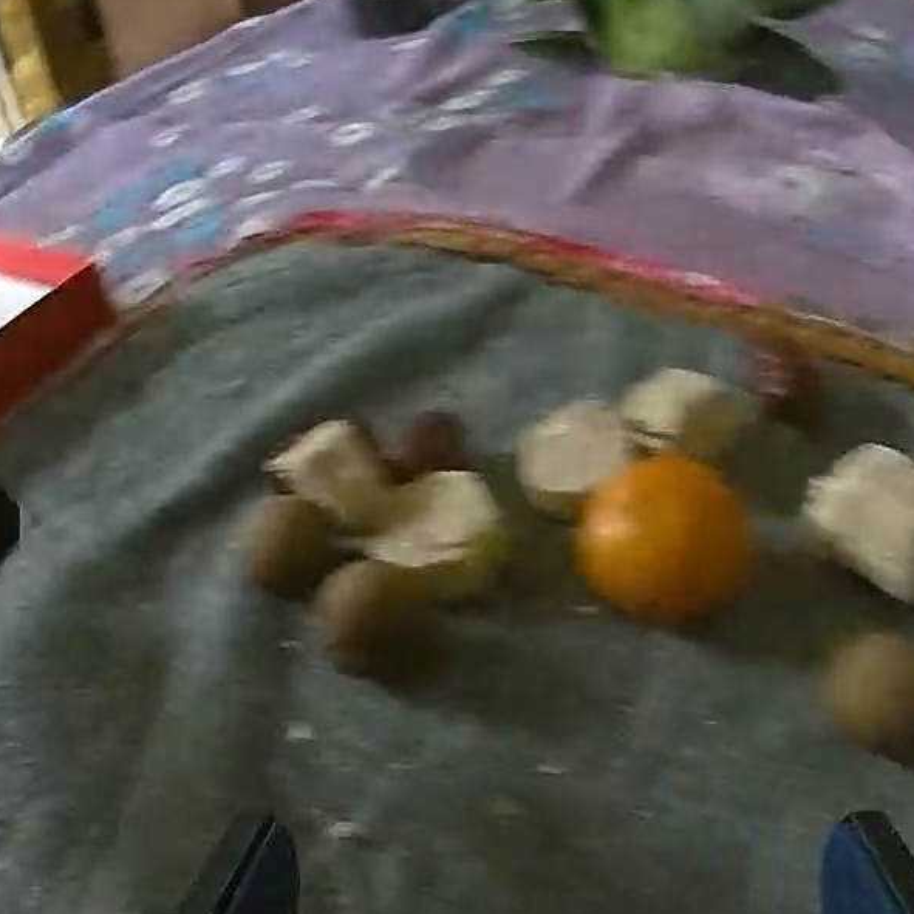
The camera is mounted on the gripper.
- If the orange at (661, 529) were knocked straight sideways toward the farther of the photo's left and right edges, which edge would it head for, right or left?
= left
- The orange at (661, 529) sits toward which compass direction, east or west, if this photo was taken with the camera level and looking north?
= east
